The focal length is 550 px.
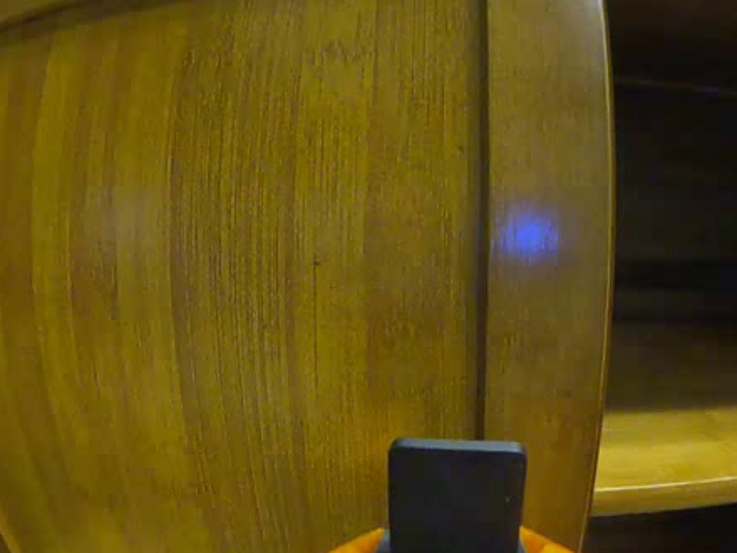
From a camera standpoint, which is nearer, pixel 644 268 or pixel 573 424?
pixel 573 424

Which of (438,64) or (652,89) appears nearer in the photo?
(438,64)

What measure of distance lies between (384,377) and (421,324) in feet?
0.07

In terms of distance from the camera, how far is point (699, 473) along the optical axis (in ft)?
0.52

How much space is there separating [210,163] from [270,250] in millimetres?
34

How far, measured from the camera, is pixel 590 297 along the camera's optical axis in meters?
0.13

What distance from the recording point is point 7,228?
0.16 metres

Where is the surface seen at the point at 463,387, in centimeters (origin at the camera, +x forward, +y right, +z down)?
(14.2, 2.6, 3.5)

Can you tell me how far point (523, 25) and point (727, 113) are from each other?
0.44 m

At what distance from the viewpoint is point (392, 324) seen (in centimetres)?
14.4

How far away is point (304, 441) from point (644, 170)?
43.4 cm

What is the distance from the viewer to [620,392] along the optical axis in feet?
0.84

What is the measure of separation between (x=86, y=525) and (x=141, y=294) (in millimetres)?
119

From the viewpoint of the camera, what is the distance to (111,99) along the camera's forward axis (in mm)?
150

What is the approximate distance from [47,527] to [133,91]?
0.20 m

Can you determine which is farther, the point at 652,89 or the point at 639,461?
the point at 652,89

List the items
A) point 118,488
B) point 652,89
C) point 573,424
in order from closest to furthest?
point 573,424
point 118,488
point 652,89

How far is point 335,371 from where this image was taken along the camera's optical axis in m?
0.15

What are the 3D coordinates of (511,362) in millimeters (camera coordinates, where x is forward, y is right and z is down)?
(137, 38, 26)

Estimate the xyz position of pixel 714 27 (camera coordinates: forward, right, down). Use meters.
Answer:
(0.223, 0.186, -0.162)

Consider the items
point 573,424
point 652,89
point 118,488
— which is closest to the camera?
point 573,424

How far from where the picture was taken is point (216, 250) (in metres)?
0.15

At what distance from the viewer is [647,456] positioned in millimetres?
178
